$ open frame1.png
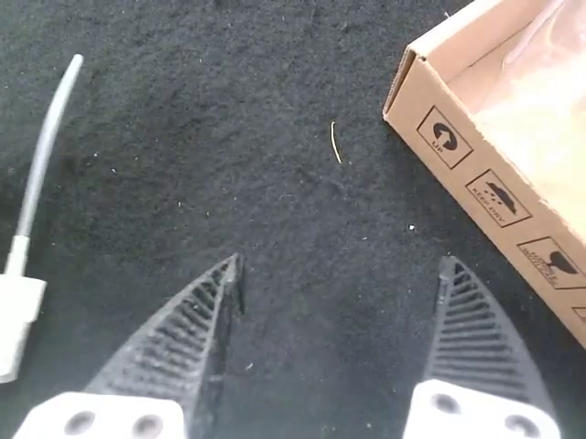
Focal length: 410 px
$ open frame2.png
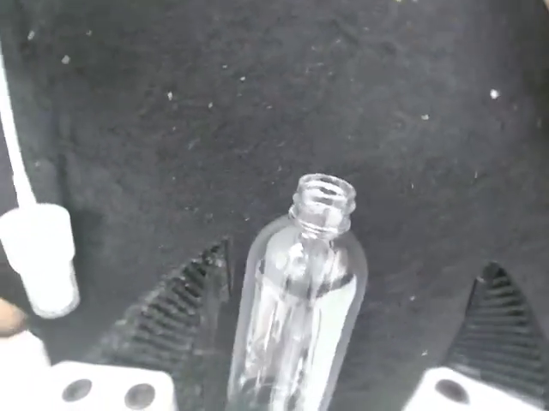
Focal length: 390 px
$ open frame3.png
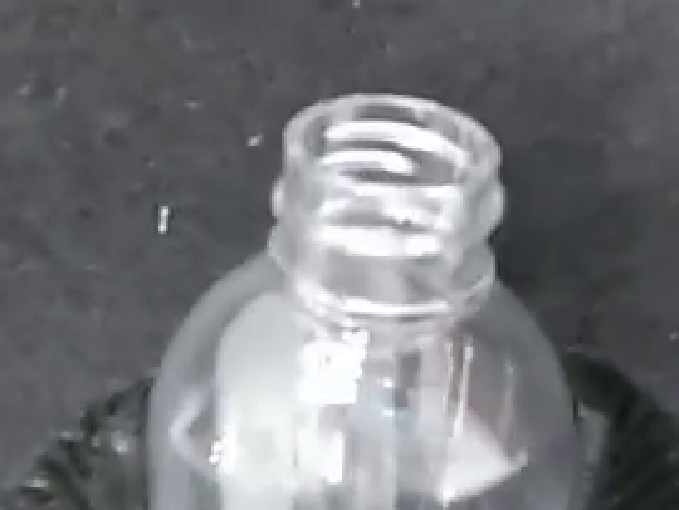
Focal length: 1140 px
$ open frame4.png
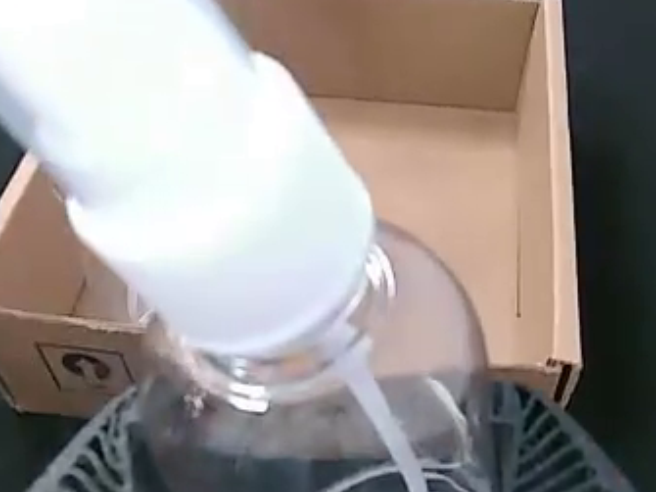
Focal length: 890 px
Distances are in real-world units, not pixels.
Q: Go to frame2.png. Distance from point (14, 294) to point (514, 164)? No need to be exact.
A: About 208 millimeters
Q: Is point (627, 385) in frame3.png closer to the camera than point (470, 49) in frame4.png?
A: Yes
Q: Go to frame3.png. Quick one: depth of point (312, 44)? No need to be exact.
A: About 111 millimeters
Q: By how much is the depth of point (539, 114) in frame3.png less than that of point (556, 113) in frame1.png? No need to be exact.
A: 83 millimeters
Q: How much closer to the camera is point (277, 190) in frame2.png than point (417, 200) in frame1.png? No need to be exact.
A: 46 millimeters
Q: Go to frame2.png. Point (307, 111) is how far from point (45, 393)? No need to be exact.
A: About 104 millimeters
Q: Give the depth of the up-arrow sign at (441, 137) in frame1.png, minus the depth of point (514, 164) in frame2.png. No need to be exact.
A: 33 millimeters
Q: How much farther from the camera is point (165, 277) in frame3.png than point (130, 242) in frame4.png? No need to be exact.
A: 49 millimeters
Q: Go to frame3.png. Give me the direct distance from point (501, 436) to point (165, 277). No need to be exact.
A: About 41 millimeters
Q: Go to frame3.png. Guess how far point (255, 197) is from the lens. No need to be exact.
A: About 120 millimeters
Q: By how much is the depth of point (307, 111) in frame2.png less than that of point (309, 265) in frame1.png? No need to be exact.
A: 52 millimeters
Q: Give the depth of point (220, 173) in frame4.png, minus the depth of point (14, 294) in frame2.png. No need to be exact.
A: -97 millimeters
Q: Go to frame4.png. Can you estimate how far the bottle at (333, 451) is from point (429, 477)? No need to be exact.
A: About 13 millimeters
